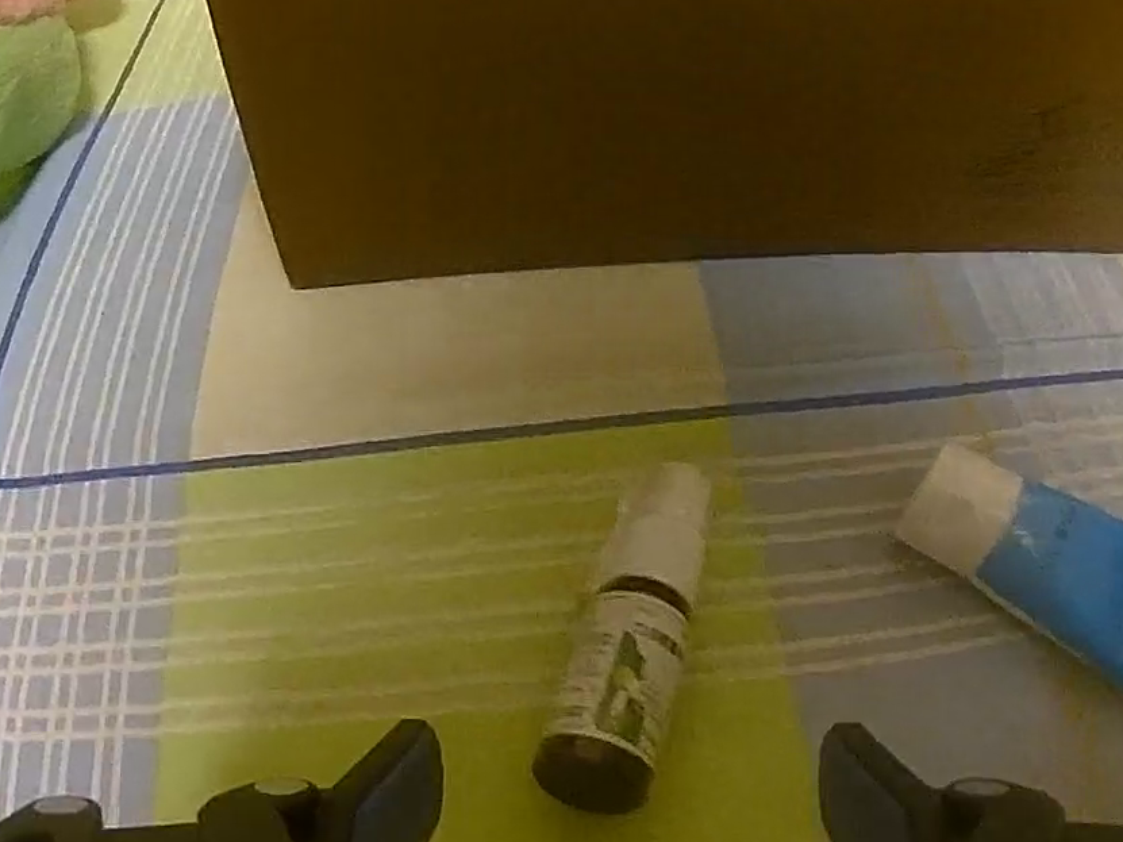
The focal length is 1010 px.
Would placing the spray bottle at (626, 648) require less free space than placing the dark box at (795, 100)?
yes

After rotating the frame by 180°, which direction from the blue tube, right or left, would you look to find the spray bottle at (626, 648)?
right

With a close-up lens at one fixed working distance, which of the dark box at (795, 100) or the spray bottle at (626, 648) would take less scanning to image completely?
the spray bottle

